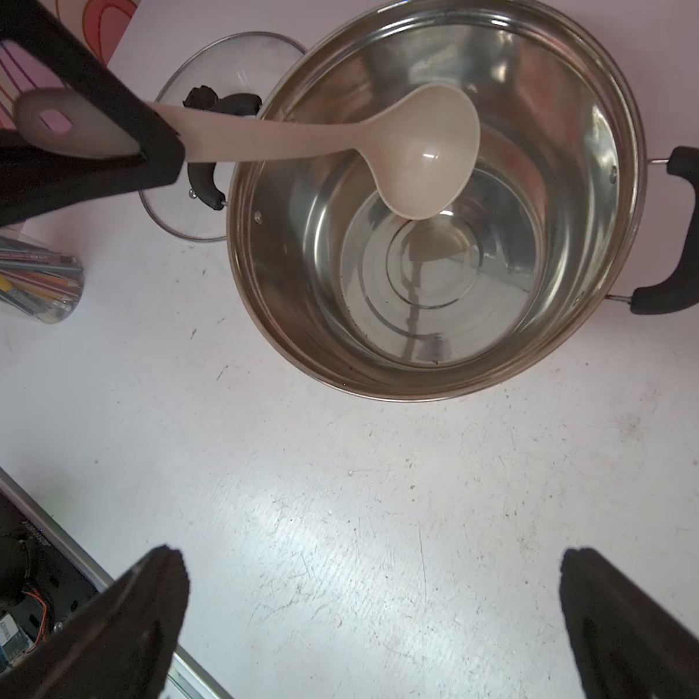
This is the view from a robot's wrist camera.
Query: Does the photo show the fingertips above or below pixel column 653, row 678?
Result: above
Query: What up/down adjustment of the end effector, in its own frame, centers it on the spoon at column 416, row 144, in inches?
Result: up 3.3 in
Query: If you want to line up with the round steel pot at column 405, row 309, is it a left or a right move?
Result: right
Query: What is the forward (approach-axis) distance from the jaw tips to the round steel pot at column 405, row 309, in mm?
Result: 275 mm
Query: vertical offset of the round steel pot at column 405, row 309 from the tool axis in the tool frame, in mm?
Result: down 43 mm
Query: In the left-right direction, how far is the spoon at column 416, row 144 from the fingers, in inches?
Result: right 1.0 in
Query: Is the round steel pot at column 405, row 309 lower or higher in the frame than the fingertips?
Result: higher
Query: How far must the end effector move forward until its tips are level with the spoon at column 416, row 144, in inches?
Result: 10.9 in
